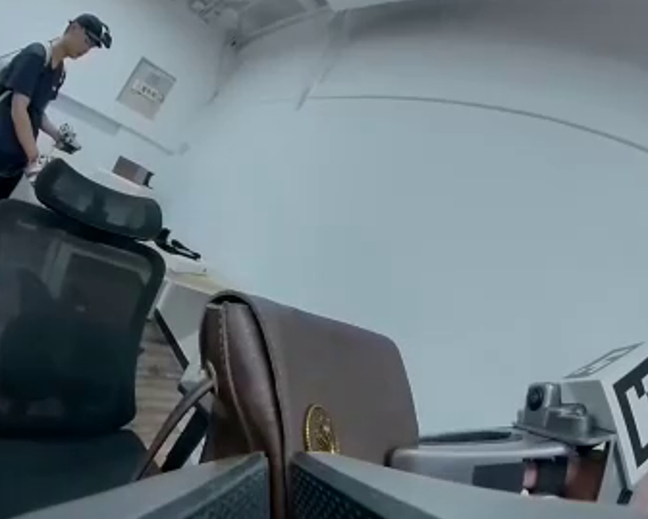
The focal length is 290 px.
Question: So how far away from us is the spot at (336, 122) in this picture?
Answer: 180.7cm

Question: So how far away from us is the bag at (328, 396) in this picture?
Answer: 12.3cm

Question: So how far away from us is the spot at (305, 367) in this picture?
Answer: 11.9cm

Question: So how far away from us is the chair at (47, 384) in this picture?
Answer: 47.3cm

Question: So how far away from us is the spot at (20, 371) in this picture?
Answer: 42.4cm

